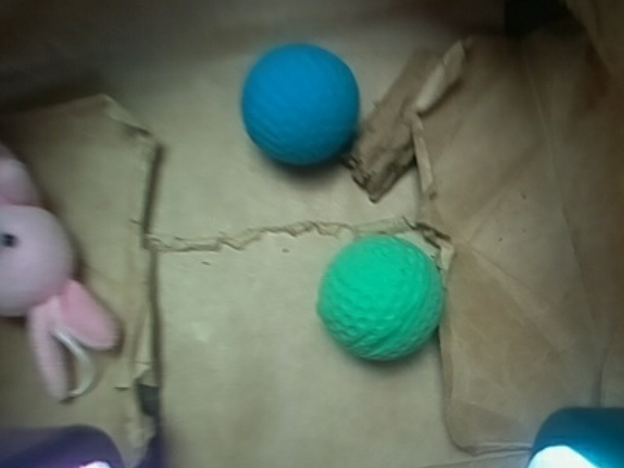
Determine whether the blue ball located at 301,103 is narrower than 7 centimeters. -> yes
